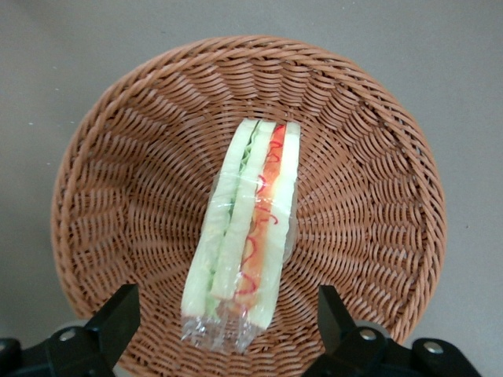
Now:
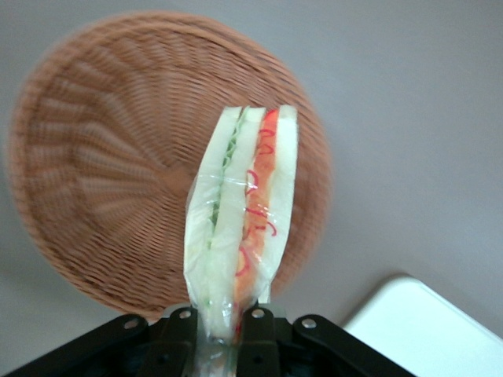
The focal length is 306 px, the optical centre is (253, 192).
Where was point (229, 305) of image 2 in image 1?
moved
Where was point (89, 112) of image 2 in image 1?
[162, 130]
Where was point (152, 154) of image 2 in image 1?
hidden
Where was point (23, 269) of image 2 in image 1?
[25, 297]
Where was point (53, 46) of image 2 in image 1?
[138, 50]
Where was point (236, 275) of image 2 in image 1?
moved
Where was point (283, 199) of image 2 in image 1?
moved
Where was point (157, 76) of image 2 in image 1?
[252, 106]
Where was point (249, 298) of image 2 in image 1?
moved
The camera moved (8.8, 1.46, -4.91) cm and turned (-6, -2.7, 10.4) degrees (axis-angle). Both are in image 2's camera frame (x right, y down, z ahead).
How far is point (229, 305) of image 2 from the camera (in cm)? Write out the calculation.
Match in image 1: it moved, so can't triangulate
Estimated depth ≈ 12.1 cm
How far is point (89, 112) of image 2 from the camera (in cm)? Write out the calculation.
Match in image 1: (162, 130)
Lens distortion: small
Corrected for the turn = (162, 130) rotated by (6, 2.7, -10.4) degrees = (163, 114)
Parallax in x = 163 - 89 = 74 px
Pixels from centre = 163 - 253 = -90 px
Depth = (focal length × move right - pixels from centre × move ahead) / parallax = (306 × 8.8 - (-90) × (-4.91)) / 74 = (2692.8 - 441.9) / 74 = 2250.9 / 74 = 30.4 cm
